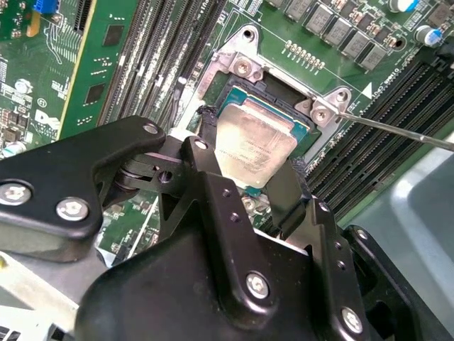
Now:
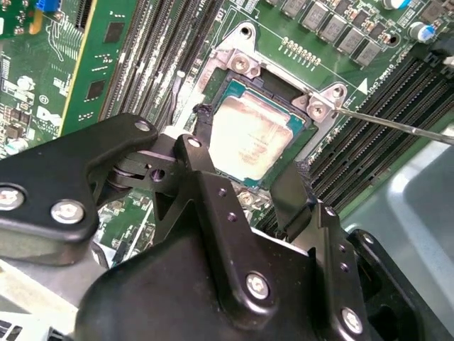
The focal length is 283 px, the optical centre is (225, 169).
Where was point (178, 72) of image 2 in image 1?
[179, 78]
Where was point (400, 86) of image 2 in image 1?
[405, 90]
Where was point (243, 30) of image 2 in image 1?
[246, 33]
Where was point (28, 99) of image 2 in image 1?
[26, 102]
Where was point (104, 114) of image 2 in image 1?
[103, 118]
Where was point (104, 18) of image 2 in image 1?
[103, 21]
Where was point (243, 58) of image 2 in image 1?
[246, 62]
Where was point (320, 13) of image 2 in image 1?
[325, 16]
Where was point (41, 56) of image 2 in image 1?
[39, 59]
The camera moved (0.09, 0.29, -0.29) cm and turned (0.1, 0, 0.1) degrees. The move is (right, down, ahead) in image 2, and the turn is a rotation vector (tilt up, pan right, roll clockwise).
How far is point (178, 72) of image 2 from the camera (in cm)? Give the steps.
In image 1: (179, 78)
Lens distortion: small
Without the rotation = (179, 78) rotated by (-0.1, 0, -0.1) degrees = (179, 79)
Parallax in y = 79 − 72 = 7 px, too small to triangulate
Depth by eye ≈ 14.4 cm
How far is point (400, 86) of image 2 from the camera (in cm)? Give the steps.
In image 1: (405, 90)
Lens distortion: small
Without the rotation = (405, 90) rotated by (-0.1, 0, -0.1) degrees = (405, 90)
Parallax in x = 405 − 400 = 5 px, too small to triangulate
Depth by eye ≈ 14.1 cm
